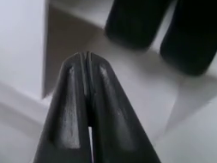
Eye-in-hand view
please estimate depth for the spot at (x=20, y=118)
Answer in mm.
669 millimeters.
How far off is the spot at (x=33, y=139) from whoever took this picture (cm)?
66.2 centimeters.
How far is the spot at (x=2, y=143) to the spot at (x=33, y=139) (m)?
0.077 meters.
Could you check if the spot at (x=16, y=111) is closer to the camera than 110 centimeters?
Yes.
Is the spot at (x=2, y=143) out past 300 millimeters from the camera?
Yes.
